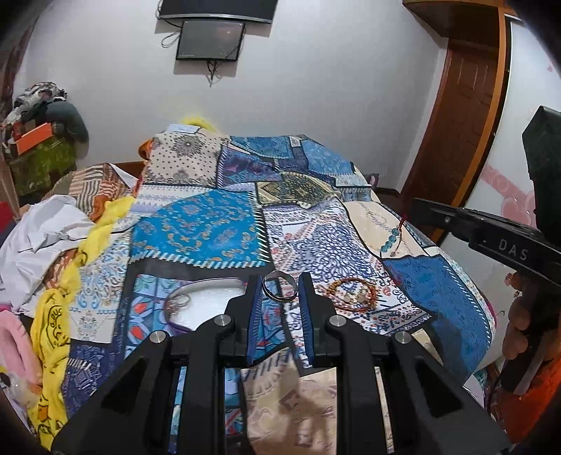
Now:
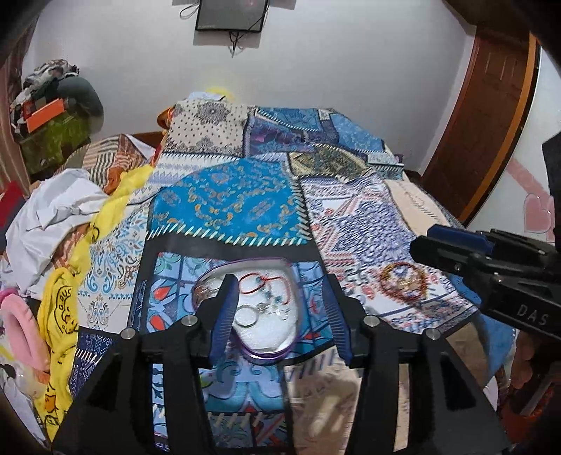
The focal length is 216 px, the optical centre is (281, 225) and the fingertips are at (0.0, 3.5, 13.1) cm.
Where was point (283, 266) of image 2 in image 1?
[240, 285]
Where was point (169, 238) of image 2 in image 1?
[146, 262]
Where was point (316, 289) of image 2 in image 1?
[270, 304]
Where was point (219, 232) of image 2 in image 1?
[188, 257]
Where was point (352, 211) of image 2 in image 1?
[308, 234]
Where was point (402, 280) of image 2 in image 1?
[350, 294]
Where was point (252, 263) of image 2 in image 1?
[212, 283]
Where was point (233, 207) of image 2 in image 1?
[201, 235]
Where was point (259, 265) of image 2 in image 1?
[219, 284]
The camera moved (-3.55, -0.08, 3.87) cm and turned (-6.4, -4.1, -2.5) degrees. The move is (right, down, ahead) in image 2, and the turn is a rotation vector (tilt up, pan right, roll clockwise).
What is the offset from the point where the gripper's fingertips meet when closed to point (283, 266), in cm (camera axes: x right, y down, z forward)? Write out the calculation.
Match in image 1: (240, 285)
Lens distortion: too large to triangulate
Depth by eye ≈ 20.9 cm
Right of the camera = (x - centre x) × depth / focal length = (283 - 281) × 20.9 / 216 = 0.2 cm
Down from the camera = (y - centre y) × depth / focal length = (266 - 225) × 20.9 / 216 = 4.0 cm
From the fingertips = (right, down, depth) - fingertips = (0.2, 4.0, 20.9) - (0.0, 3.5, 13.1) = (0.2, 0.5, 7.8) cm
Is that point where the fingertips would close? no
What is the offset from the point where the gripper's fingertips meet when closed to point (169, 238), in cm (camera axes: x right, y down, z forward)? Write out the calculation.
Match in image 1: (146, 262)
Lens distortion: too large to triangulate
Depth by eye ≈ 22.7 cm
Right of the camera ≈ -13.0 cm
Down from the camera ≈ 1.5 cm
From the fingertips = (right, down, depth) - fingertips = (-13.0, 1.5, 22.7) - (0.0, 3.5, 13.1) = (-13.0, -2.0, 9.6) cm
Is that point where the fingertips would close? no
